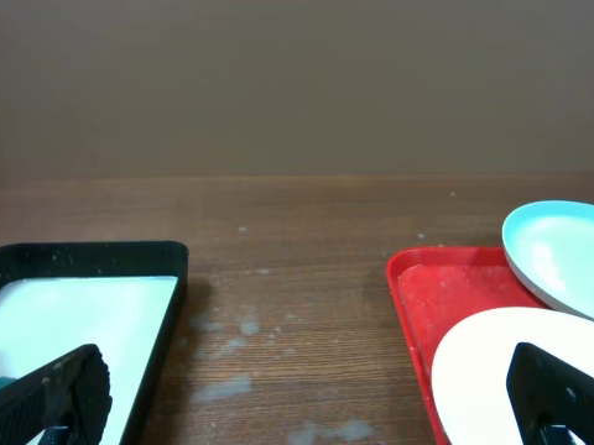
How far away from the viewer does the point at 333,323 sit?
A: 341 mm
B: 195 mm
A: 341 mm
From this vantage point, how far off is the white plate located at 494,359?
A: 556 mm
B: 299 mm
B: 299 mm
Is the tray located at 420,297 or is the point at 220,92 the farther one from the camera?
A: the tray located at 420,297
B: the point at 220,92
B: the point at 220,92
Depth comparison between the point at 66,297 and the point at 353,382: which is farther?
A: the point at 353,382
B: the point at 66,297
B: the point at 66,297
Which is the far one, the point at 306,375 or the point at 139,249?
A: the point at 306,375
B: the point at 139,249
B: the point at 139,249
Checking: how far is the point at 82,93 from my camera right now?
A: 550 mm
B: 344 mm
A: 550 mm
